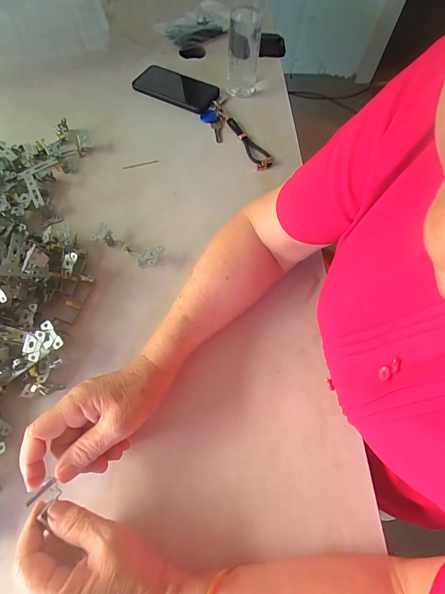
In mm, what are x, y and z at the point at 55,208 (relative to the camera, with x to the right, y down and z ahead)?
(-262, -139, 483)

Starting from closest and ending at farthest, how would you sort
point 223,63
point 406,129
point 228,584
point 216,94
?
point 406,129, point 228,584, point 216,94, point 223,63

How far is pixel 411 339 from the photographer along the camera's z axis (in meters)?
0.239

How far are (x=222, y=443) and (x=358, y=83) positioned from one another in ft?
7.356

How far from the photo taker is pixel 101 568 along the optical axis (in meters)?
0.242

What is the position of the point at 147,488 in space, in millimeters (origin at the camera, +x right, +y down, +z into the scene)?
(-79, 201, 324)

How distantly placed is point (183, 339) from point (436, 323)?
23.2 cm

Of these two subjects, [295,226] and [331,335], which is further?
[295,226]

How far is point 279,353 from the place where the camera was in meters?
0.396

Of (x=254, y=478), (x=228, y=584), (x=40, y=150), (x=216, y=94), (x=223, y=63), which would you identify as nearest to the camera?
(x=228, y=584)

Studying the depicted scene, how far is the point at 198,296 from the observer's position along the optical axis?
0.357 meters

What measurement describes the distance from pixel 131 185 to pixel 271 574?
533 millimetres

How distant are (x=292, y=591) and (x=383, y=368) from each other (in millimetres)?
205

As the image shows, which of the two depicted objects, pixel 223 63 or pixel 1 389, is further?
pixel 223 63

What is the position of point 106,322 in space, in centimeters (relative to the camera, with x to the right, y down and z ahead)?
(-15.3, 3.4, 40.7)

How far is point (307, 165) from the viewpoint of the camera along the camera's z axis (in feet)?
1.087

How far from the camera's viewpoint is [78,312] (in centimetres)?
40.8

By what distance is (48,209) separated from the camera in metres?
0.470

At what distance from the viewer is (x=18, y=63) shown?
0.593 meters

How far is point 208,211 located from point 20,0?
456 millimetres

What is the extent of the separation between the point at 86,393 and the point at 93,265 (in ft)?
0.716

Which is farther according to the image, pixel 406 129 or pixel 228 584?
pixel 228 584

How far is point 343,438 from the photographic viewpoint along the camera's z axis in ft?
1.159
